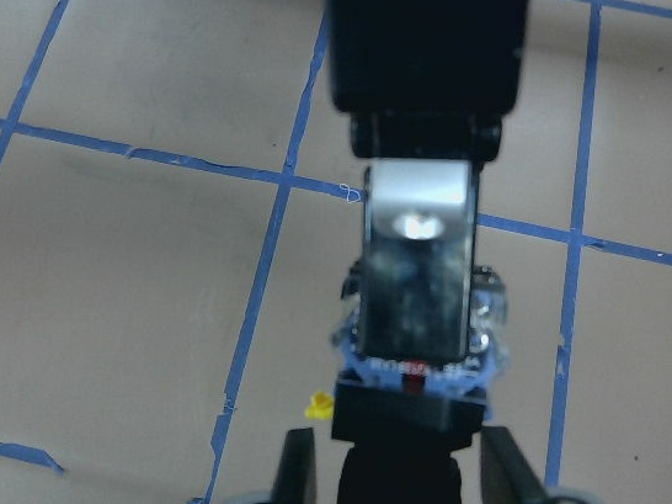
Pixel 230,459 is at a depth of 16.1 inches.
Out of pixel 449,134 and pixel 12,349, closest to the camera is pixel 449,134.
Straight-line distance, pixel 230,459 to pixel 540,46: 17.0 inches.
Pixel 96,275 appears at a camera distance of 17.7 inches.
The straight-line distance between pixel 96,275 and pixel 449,134 is 14.0 inches.
The distance from the camera to pixel 630,281 comes out to 17.5 inches.
The distance from the camera to pixel 540,46 is 20.0 inches.
